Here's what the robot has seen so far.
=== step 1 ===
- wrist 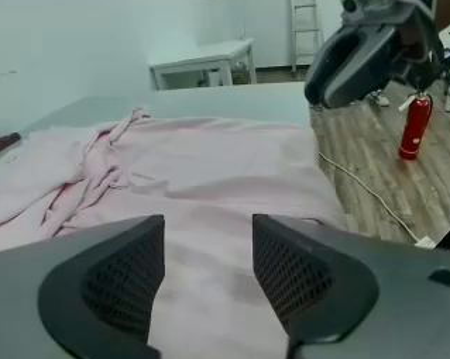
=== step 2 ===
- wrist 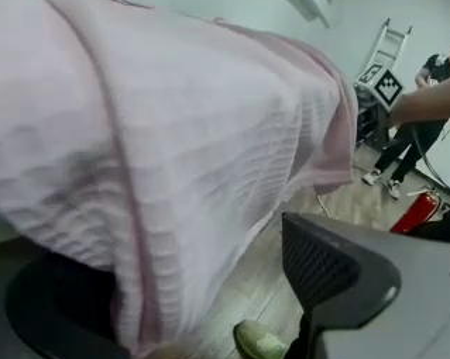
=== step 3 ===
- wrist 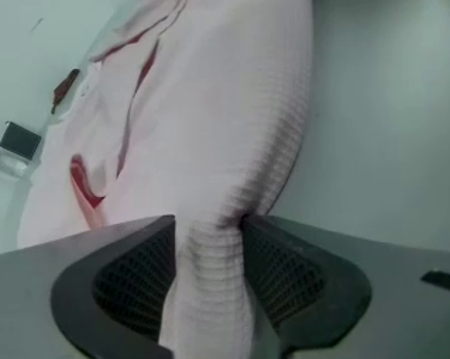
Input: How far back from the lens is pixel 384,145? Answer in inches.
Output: 3.6 in
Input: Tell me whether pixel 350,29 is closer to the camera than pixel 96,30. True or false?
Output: true
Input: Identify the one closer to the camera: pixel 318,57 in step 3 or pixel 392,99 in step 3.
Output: pixel 392,99 in step 3
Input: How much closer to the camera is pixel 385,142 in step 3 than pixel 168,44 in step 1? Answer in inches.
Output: 49.7 in
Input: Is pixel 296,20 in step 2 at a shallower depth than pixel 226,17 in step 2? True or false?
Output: false
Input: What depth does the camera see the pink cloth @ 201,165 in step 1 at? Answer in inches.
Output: 12.5 in
